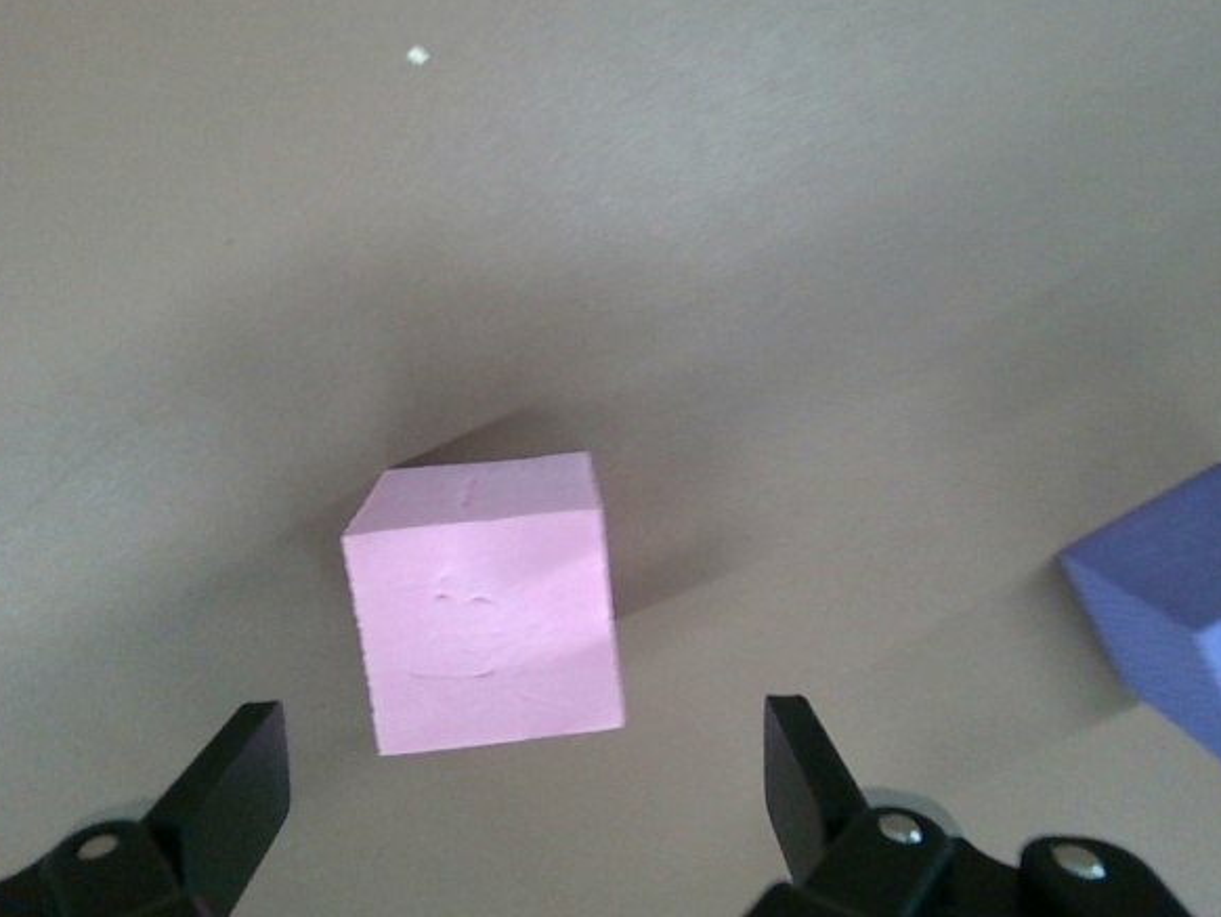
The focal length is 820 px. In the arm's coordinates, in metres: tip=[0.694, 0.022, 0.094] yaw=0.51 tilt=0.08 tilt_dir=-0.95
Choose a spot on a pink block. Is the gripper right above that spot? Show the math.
Pink block: at (475, 561)
Spot straight below the gripper: (533, 625)
Error right in the picture: about -0.014 m
Error up in the picture: about 0.017 m
Picture right, in the arm's axes = (cos(yaw), sin(yaw)) = (cos(0.51), sin(0.51)) = (0.873, 0.488)
Picture up, in the arm's axes = (-sin(yaw), cos(yaw)) = (-0.488, 0.873)
Move = error right * picture right + error up * picture up = -0.014 * (0.873, 0.488) + 0.017 * (-0.488, 0.873) = (-0.021, 0.008) m
Goal = tip + move = (0.694, 0.022) + (-0.021, 0.008) = (0.673, 0.030) m
Distance to move = sqrt((-0.021)^2 + 0.008^2) = 0.022 m
Lined up (within 0.02 m)? 0.022 >= 0.02, so no
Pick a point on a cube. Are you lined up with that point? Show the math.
Cube: at (1159, 576)
Spot straight below the gripper: (533, 625)
Error right in the picture: about 0.180 m
Error up in the picture: about -0.002 m
Picture right, in the arm's axes = (cos(yaw), sin(yaw)) = (cos(0.51), sin(0.51)) = (0.873, 0.488)
Picture up, in the arm's axes = (-sin(yaw), cos(yaw)) = (-0.488, 0.873)
Move = error right * picture right + error up * picture up = 0.180 * (0.873, 0.488) + (-0.002) * (-0.488, 0.873) = (0.158, 0.086) m
Goal = tip + move = (0.694, 0.022) + (0.158, 0.086) = (0.852, 0.108) m
Distance to move = sqrt(0.158^2 + 0.086^2) = 0.180 m
Lined up (within 0.02 m)? 0.180 >= 0.02, so no
